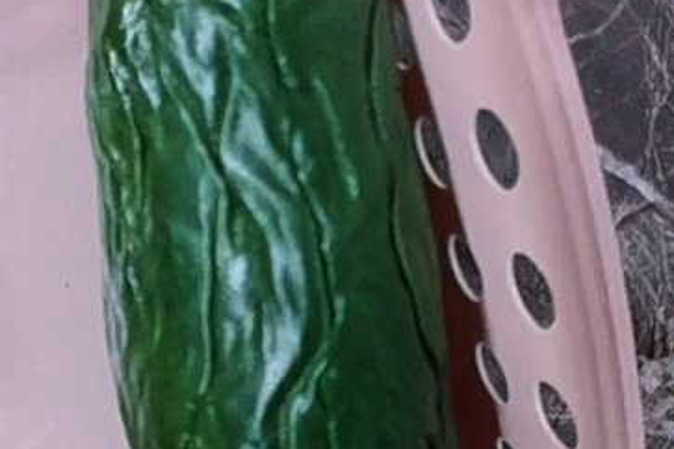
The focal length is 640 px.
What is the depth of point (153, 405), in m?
0.062
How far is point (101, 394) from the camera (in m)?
0.094
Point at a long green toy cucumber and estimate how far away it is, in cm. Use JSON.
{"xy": [277, 314], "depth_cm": 5.8}
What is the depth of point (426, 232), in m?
0.063
